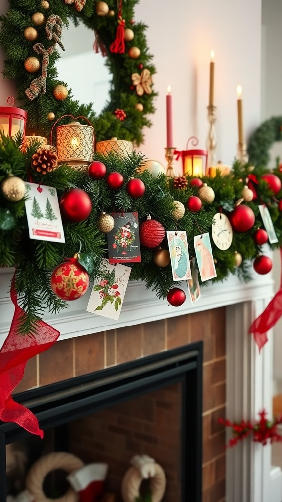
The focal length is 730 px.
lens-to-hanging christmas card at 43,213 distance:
1.52m
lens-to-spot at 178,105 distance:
2.33m
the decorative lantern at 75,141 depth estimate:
1.74m
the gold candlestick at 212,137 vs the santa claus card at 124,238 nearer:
the santa claus card
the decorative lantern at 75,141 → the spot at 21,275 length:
0.37m
